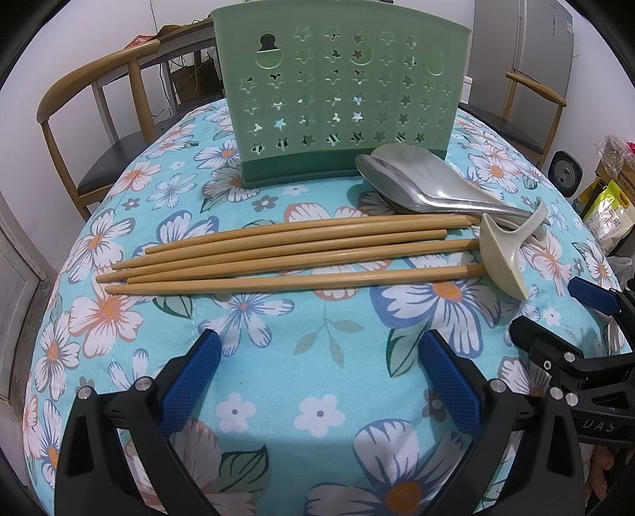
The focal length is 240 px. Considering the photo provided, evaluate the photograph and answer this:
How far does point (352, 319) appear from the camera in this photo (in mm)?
111

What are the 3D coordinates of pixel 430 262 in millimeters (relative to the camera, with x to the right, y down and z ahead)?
(67, -3, 133)

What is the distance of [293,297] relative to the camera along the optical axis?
12.0cm

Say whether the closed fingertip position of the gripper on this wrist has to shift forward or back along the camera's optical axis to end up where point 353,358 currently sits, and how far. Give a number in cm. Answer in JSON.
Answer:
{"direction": "back", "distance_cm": 3.1}

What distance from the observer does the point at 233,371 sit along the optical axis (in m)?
0.097

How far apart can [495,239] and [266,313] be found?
0.396 ft

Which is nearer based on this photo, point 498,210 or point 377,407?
point 377,407

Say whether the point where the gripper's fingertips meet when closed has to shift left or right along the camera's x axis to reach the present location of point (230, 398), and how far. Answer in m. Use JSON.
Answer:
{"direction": "left", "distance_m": 0.036}

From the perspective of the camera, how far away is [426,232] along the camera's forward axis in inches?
5.56

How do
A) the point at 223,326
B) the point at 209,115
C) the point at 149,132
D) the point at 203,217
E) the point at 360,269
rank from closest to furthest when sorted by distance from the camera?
the point at 223,326 → the point at 360,269 → the point at 203,217 → the point at 209,115 → the point at 149,132

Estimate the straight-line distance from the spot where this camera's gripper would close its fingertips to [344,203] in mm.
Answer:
89

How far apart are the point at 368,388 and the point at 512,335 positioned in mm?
86

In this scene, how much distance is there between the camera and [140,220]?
0.532 ft

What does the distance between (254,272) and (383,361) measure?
3.10 inches

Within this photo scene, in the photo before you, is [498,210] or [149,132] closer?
[498,210]

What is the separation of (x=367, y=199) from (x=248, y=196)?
8.7 cm

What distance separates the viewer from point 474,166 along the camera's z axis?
0.678 ft

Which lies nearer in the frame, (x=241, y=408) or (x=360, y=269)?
(x=241, y=408)

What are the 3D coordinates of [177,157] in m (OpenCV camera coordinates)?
(-0.158, -0.124, 0.224)

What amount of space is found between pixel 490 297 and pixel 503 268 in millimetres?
25

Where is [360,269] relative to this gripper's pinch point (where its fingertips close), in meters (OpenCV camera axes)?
(0.024, -0.034, 0.000)

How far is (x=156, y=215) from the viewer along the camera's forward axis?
0.165 metres

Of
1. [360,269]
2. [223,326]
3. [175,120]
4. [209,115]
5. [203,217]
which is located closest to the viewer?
[223,326]

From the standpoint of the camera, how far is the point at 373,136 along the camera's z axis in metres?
0.170

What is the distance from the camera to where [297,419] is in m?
0.084

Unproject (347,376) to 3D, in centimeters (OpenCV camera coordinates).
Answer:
(1.2, 4.5, 9.5)

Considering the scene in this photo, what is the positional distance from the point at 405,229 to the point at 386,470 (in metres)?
0.127
